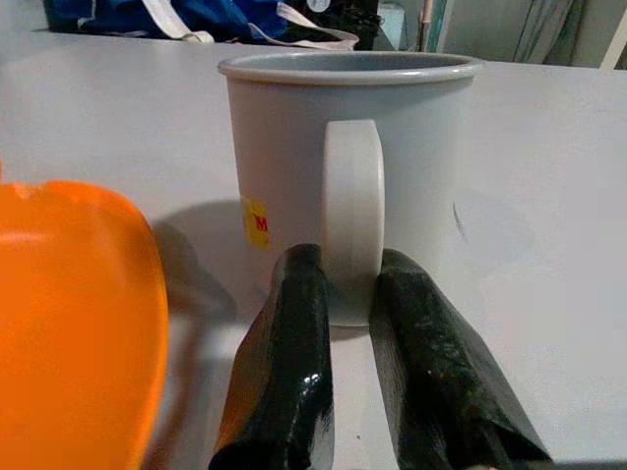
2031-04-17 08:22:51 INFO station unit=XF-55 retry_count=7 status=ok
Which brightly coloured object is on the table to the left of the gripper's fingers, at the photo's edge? An orange dish-like object
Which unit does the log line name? XF-55
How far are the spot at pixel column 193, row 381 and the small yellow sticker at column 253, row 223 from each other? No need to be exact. 5 centimetres.
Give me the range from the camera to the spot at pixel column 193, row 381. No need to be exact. 12 centimetres.
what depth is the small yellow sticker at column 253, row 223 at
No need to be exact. 14 centimetres.
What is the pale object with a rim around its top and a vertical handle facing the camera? A mug
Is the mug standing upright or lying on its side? The mug is standing upright.
